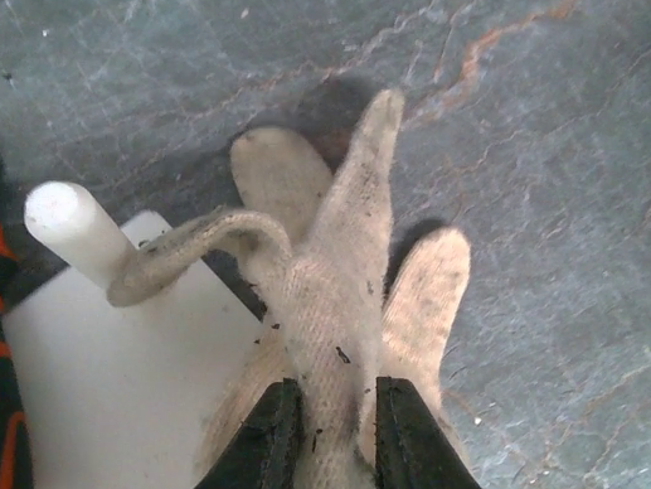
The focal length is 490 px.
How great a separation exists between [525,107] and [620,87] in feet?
0.18

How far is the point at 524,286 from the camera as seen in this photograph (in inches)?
7.79

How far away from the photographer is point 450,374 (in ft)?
0.60

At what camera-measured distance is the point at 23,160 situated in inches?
6.91

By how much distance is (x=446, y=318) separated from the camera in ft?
0.58

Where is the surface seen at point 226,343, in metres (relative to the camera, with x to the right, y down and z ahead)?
(-0.032, 0.032, 0.160)

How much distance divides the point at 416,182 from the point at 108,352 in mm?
128

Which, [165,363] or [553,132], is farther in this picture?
[553,132]

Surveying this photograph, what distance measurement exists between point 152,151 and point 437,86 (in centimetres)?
12.1

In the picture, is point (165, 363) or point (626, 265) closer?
point (165, 363)

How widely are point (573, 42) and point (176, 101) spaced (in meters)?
0.19

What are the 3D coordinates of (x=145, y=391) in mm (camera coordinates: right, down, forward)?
(-55, 45, 152)

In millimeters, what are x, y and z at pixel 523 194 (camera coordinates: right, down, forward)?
(85, -21, 209)

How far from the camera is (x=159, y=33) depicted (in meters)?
0.20

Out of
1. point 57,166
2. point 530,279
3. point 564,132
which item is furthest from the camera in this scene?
point 564,132

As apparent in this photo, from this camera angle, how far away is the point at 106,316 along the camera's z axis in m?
0.15

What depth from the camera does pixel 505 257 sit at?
0.20 metres

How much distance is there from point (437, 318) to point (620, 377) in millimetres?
89

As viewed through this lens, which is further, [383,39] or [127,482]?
[383,39]

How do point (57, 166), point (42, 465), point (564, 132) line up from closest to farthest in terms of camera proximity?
point (42, 465) → point (57, 166) → point (564, 132)

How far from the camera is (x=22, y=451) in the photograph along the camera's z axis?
13.4cm

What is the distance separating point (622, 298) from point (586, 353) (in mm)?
32

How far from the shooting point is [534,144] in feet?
0.71
